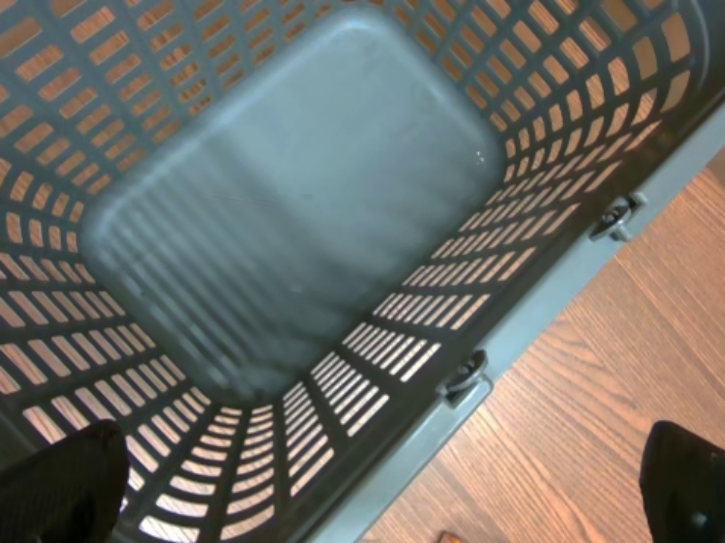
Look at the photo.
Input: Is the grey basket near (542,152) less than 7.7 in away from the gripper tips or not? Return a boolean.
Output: False
